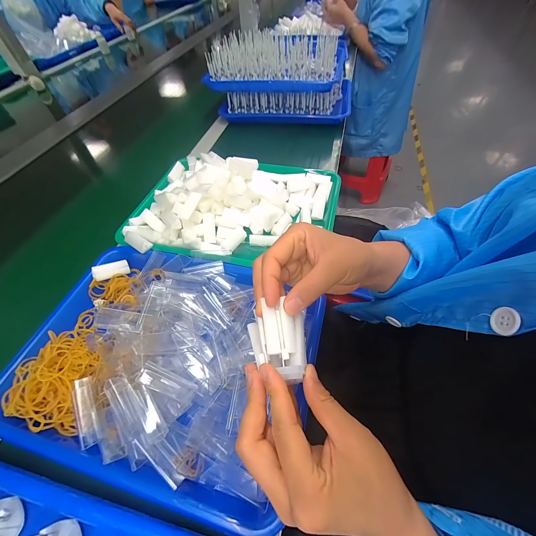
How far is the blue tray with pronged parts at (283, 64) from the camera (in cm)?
66.7
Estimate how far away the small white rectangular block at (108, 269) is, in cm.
37.9
